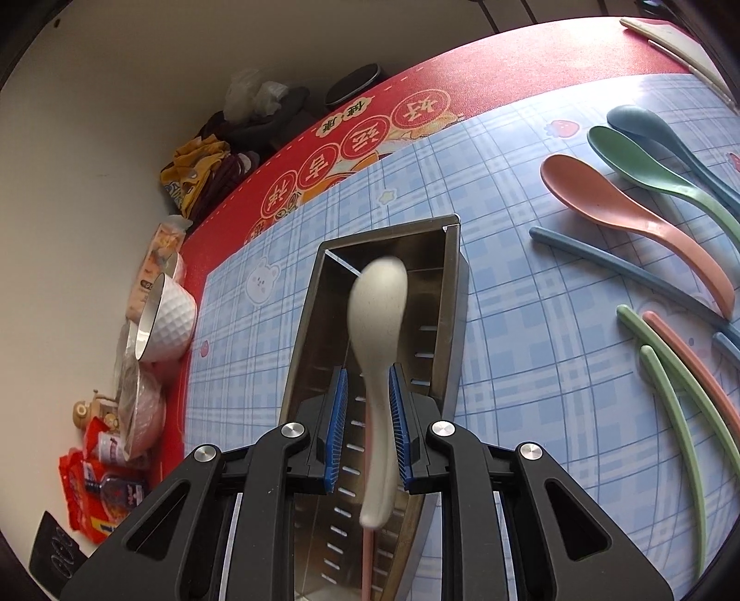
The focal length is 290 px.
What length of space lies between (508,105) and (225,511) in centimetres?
31.3

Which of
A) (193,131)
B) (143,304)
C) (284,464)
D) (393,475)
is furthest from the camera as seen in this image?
(193,131)

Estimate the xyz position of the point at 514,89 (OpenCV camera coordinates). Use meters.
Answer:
(0.142, -0.206, 0.183)

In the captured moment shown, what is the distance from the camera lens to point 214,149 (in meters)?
0.697

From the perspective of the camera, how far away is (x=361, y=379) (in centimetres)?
18.0

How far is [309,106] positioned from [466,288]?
110.4 centimetres

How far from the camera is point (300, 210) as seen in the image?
0.989 feet

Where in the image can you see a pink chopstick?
(366, 569)

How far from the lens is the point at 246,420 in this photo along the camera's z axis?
0.779 feet

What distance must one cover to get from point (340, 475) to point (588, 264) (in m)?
0.195

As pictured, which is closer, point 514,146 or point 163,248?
point 514,146

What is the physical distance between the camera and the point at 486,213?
6.57 inches

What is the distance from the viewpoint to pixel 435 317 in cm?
15.8

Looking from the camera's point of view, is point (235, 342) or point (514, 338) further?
point (235, 342)

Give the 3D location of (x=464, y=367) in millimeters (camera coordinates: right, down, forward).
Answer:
(53, 32, 144)

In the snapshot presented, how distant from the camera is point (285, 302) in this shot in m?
0.258

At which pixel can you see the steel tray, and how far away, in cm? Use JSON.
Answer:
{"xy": [451, 296], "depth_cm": 12.0}

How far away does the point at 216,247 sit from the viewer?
1.457 ft

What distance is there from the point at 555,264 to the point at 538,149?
95 mm
